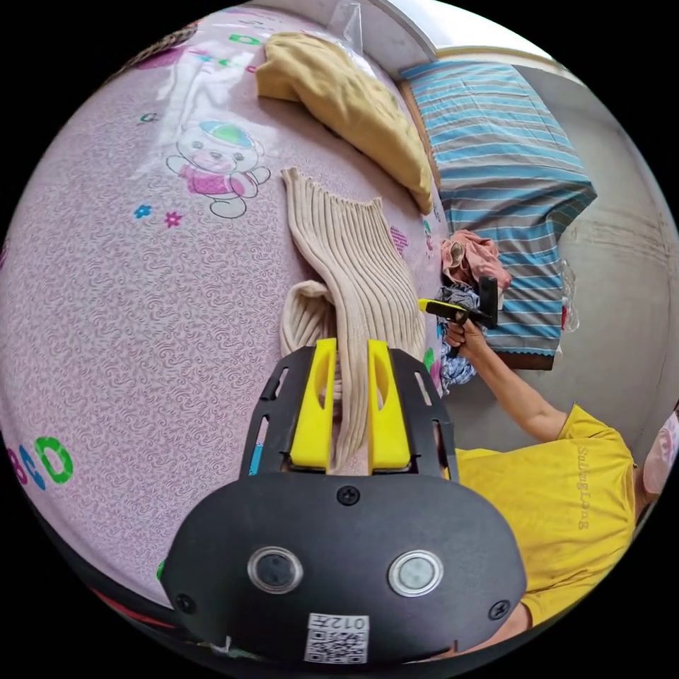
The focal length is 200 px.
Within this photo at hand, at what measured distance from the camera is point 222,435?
16.1cm

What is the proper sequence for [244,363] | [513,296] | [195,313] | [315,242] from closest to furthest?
[195,313], [244,363], [315,242], [513,296]

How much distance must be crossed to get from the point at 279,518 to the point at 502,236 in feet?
4.523

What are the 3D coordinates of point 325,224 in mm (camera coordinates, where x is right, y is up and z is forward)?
(-22, 162, 240)

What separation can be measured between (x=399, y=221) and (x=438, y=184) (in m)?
0.834

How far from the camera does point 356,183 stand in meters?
0.307

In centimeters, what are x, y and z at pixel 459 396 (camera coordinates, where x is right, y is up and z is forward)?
(125.4, -54.8, 188.1)

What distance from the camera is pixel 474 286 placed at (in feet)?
2.493

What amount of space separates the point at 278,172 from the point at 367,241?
17.9 cm

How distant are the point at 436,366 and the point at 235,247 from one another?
727 mm

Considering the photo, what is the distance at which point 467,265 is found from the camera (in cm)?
74.5

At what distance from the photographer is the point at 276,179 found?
187 millimetres

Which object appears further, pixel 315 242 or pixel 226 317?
pixel 315 242

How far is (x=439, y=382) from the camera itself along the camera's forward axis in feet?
2.428

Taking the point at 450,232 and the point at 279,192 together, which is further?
the point at 450,232

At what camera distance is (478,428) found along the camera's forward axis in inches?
69.58

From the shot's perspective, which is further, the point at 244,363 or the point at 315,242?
the point at 315,242

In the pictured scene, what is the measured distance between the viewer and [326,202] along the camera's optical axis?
0.240 meters

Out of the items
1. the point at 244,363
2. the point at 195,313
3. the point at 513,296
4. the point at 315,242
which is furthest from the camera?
the point at 513,296

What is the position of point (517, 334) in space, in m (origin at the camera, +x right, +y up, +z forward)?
(1.064, 0.062, 0.930)

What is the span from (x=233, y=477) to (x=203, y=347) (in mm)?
136

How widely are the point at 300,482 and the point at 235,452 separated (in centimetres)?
17.0

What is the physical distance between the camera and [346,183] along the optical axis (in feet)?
0.939
